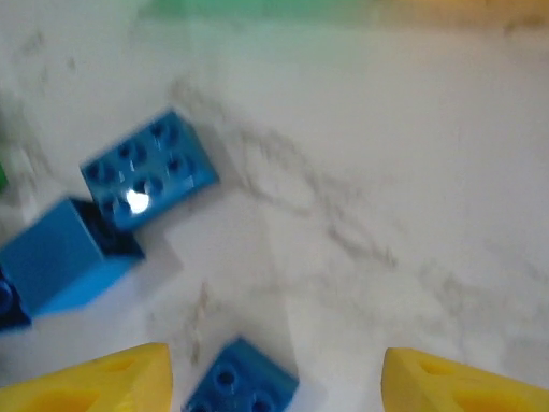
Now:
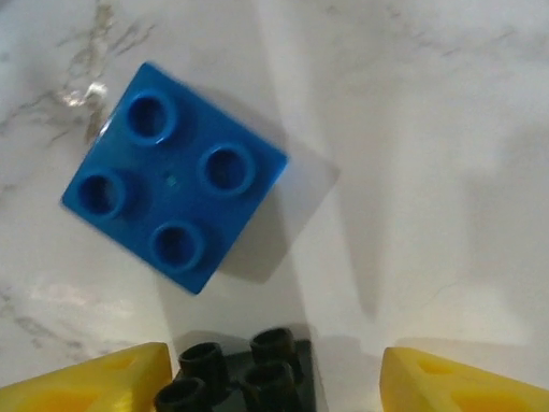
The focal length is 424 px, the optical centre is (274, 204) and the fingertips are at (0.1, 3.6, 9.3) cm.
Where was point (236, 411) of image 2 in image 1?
out of view
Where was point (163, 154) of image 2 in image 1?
[232, 397]
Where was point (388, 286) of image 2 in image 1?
out of view
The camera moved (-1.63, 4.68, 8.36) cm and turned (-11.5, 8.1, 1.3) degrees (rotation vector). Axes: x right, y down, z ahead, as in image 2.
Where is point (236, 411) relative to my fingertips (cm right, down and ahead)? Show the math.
Same point in image 1: out of view, so can't triangulate
Depth by eye ≈ 8.3 cm
Right of the camera = (x − centre x) × depth / focal length = (236 − 274) × 8.3 / 424 = -0.7 cm
Down from the camera = (y − centre y) × depth / focal length = (411 − 204) × 8.3 / 424 = 4.1 cm
From the fingertips = (right, down, depth) − fingertips = (-0.7, 4.1, 8.3) − (0.1, 3.6, 9.3) = (-0.8, 0.5, -1.0) cm
Would closing now pinch that exact spot? yes
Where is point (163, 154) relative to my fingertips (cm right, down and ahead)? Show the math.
Same point in image 1: (232, 397)
Lens distortion: small
Corrected for the turn = (232, 397) rotated by (11.5, -8.1, -1.3) degrees = (178, 306)
Disparity in y = 306 − 154 = 152 px
Pixels from centre = 306 − 204 = 102 px
Depth = (focal length × move down − pixels from centre × move ahead) / disparity = (424 × 4.68 − 102 × 8.36) / 152 = (1984.32 − 852.72) / 152 = 1131.6 / 152 = 7.4 cm
Right of the camera = (x − centre x) × depth / focal length = (163 − 274) × 7.4 / 424 = -1.9 cm
Down from the camera = (y − centre y) × depth / focal length = (154 − 204) × 7.4 / 424 = -0.9 cm
From the fingertips = (right, down, depth) − fingertips = (-1.9, -0.9, 7.4) − (0.1, 3.6, 9.3) = (-2.0, -4.5, -1.9) cm
Would closing now pinch that exact spot? no
